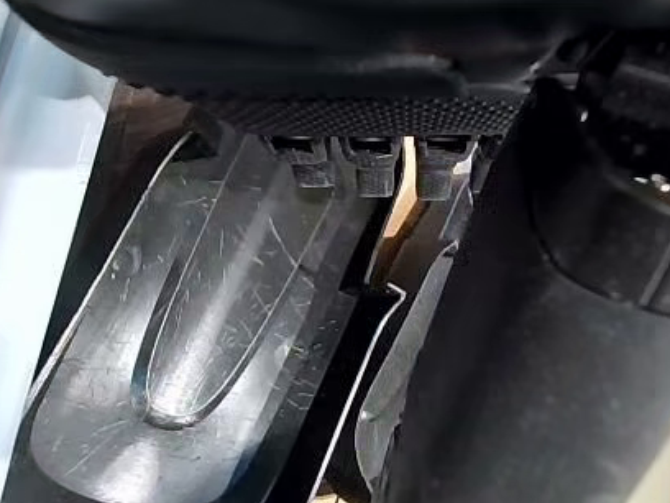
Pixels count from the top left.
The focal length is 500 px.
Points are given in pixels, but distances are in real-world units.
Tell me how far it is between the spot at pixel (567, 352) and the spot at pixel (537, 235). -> 1.6 centimeters
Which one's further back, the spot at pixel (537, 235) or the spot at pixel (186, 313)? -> the spot at pixel (186, 313)
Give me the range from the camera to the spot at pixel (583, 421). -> 6.7 centimeters
